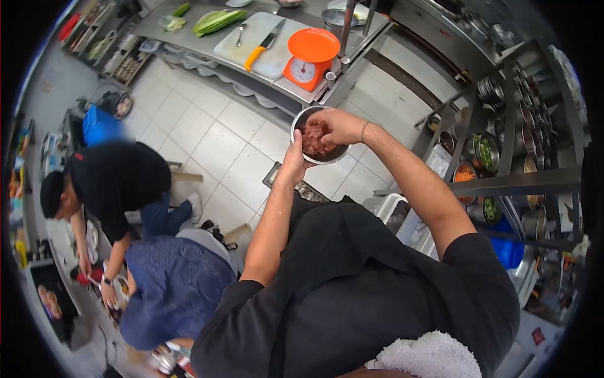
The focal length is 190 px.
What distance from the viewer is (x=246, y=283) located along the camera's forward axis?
1.117 ft

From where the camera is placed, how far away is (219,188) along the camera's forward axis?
1.476m

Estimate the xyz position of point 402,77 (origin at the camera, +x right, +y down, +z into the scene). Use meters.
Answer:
(1.010, -1.129, 1.477)

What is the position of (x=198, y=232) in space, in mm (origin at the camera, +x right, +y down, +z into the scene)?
(-513, 205, 854)

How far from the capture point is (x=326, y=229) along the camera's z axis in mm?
338

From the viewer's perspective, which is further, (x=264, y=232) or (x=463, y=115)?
(x=463, y=115)

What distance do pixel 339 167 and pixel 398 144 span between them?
3.668ft

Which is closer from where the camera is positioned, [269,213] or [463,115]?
[269,213]

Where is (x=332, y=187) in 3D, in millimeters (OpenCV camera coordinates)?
(240, -30, 1468)

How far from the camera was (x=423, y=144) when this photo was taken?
1.169 m

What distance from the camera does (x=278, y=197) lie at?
46.8 cm

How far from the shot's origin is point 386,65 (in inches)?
58.43

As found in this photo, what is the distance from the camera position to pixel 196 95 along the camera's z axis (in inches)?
59.25

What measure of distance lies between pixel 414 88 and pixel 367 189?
1.183 m

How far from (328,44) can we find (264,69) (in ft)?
0.911

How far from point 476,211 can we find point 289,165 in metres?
0.866

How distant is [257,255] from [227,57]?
31.02 inches

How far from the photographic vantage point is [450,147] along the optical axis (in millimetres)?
887

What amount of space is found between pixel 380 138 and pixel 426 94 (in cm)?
185.7

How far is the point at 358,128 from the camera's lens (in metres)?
0.370
